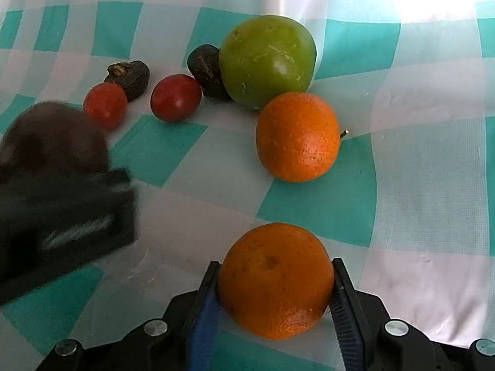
Which statement about distance from the camera is true: the small orange at [274, 275] is nearer or the green fruit at [266, 57] is nearer?
the small orange is nearer
With one ping from a sonar on the camera, would it pick up the echo off the dark fruit at [202, 61] after the one off the small orange at [274, 275]?
yes
A point further along the ray from the red fruit at [177, 95] past the small orange at [274, 275] lies on which side of the small orange at [274, 275], right or left?
right
Scrolling through this picture from its lower end, which of the green fruit at [266, 57] or the small orange at [274, 275] do you come across first?
the small orange
If every pixel's x is replaced by image width minus x, does the red fruit at [177, 95] then sit to the right or left of the small orange at [274, 275]?
right
